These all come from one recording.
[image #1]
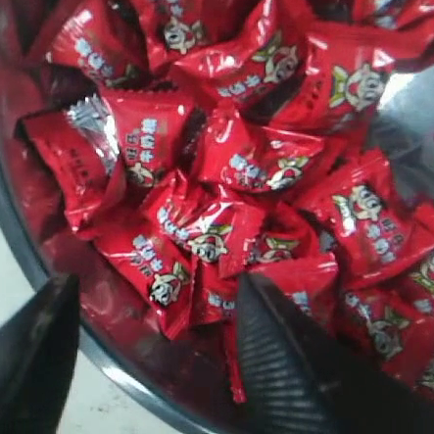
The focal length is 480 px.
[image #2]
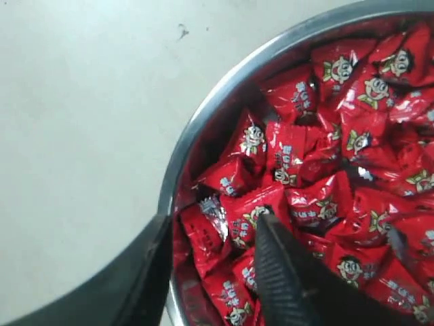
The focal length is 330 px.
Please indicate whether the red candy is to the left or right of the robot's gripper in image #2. Right
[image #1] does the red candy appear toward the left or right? Left
